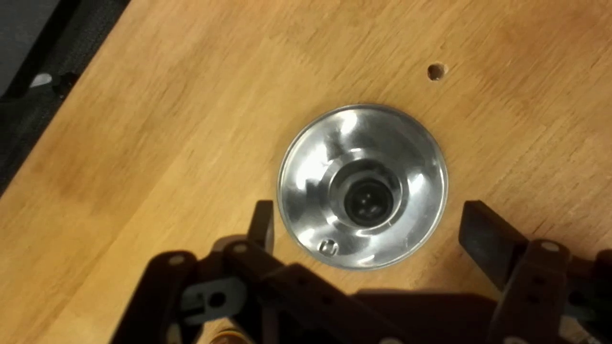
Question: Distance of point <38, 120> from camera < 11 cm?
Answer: No.

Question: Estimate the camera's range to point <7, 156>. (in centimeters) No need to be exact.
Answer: Roughly 21 cm.

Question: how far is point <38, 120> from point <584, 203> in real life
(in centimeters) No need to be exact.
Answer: Roughly 32 cm.

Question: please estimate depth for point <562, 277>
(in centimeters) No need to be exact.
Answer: Roughly 9 cm.

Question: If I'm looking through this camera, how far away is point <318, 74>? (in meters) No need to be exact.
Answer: Roughly 0.19 m.

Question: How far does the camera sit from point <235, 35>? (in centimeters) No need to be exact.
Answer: Roughly 19 cm.

